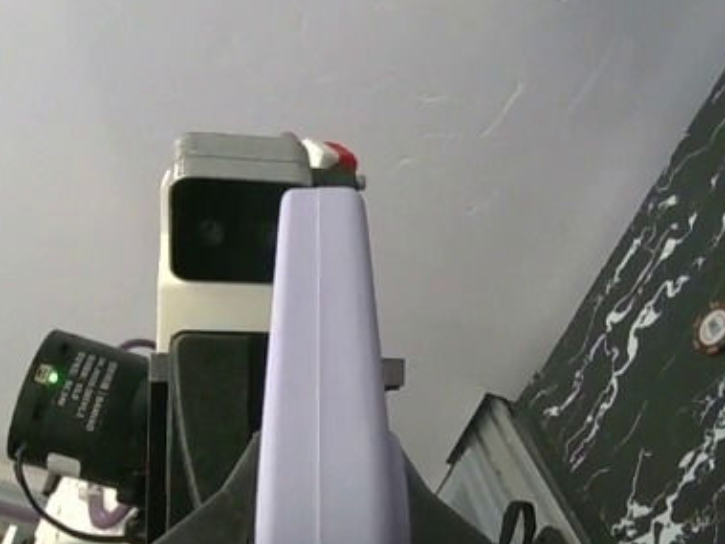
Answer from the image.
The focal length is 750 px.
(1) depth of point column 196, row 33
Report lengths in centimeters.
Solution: 66.2
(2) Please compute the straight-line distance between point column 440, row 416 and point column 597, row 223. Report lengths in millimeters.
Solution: 259
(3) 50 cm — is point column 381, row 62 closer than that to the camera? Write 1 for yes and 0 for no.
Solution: 0
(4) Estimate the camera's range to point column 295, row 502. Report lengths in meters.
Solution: 0.071
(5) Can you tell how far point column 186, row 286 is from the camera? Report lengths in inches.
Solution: 9.2
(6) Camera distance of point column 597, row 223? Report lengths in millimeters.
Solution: 745
